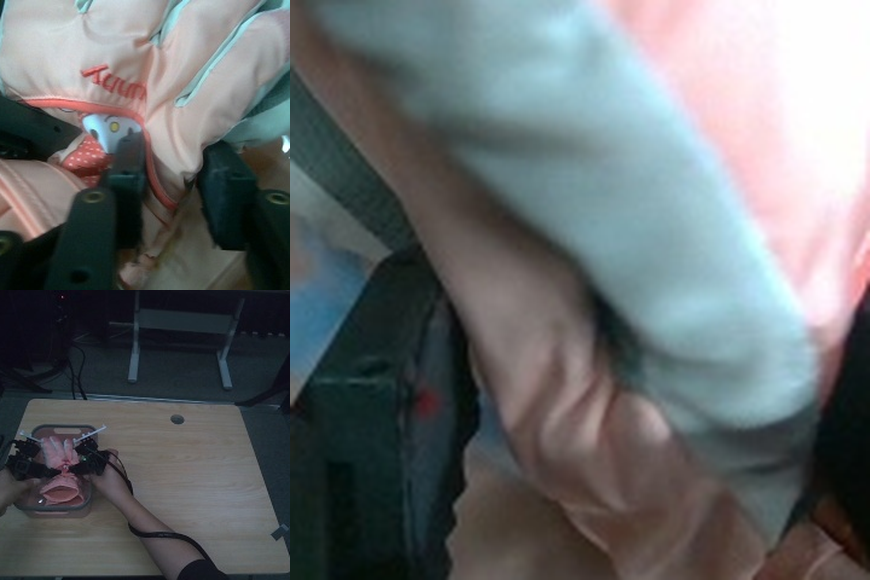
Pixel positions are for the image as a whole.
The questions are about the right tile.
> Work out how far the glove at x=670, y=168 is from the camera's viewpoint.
It's roughly 2.9 in from the lens.
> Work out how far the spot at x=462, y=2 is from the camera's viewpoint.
It's roughly 2.5 in from the lens.
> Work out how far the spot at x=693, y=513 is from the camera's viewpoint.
It's roughly 4.3 in from the lens.
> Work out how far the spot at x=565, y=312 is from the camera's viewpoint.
It's roughly 4.0 in from the lens.
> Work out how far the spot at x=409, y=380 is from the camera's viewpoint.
It's roughly 3.0 in from the lens.
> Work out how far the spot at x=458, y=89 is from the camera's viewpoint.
It's roughly 2.7 in from the lens.
